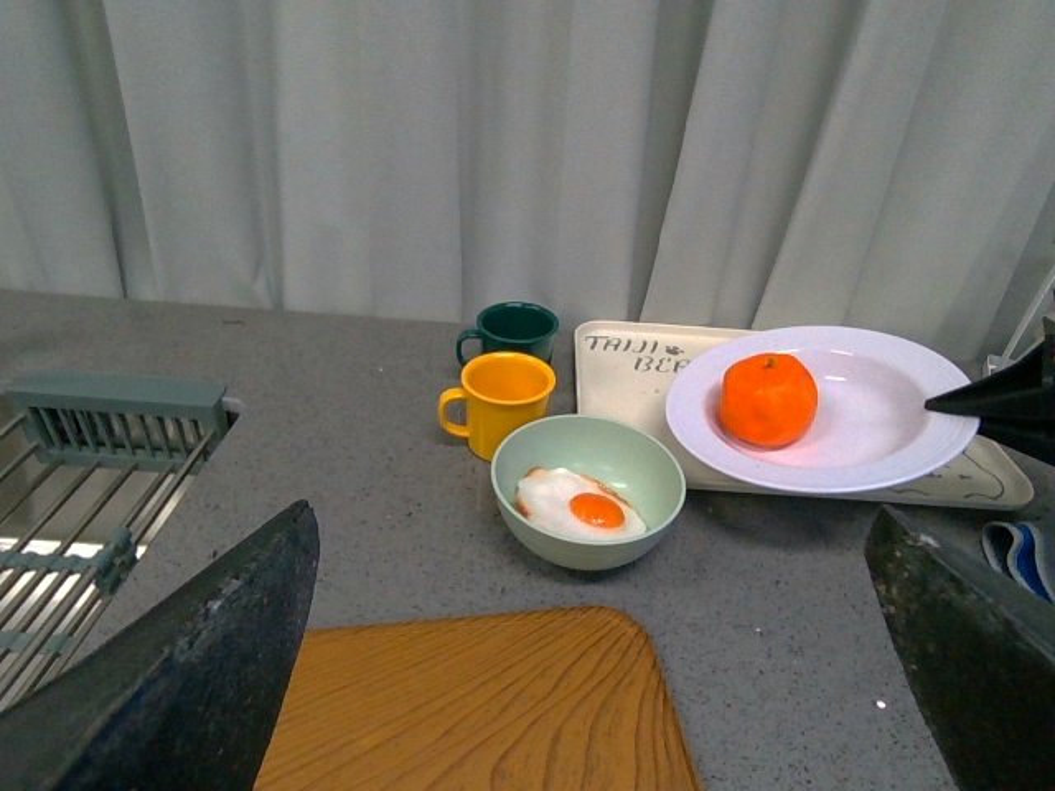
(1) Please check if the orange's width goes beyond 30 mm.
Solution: Yes
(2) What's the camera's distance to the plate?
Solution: About 465 mm
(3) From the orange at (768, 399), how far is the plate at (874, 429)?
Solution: About 80 mm
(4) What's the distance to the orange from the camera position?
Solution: About 462 mm
